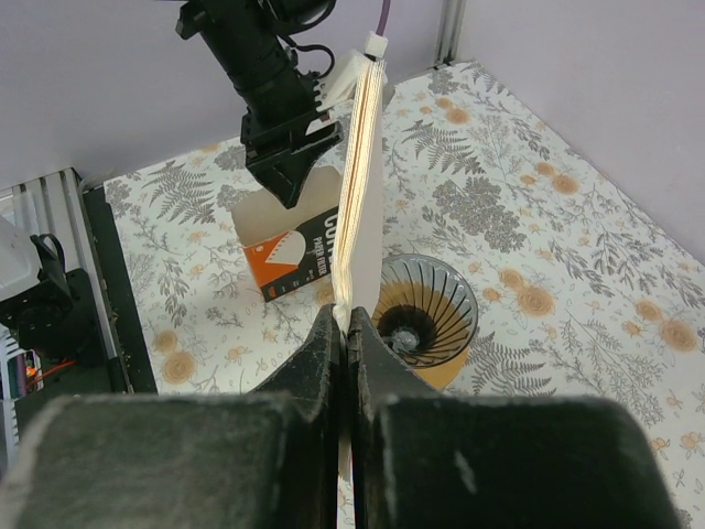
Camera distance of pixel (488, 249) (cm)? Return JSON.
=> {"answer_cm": 59.8}
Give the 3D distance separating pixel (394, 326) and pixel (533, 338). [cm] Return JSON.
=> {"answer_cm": 20.3}
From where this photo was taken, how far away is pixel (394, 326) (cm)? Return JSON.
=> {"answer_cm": 43.6}
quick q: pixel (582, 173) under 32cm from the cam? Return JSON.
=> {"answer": false}
